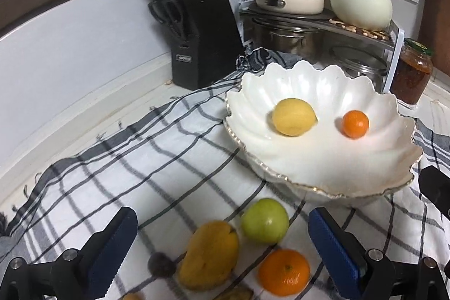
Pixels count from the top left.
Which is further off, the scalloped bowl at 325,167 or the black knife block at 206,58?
The black knife block.
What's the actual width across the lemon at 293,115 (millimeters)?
Around 61 millimeters.
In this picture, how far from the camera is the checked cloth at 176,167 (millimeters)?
Around 302 millimeters.
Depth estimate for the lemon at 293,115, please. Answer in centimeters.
Around 29.2 centimeters.
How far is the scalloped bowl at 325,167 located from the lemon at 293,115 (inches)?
Around 3.3 inches.
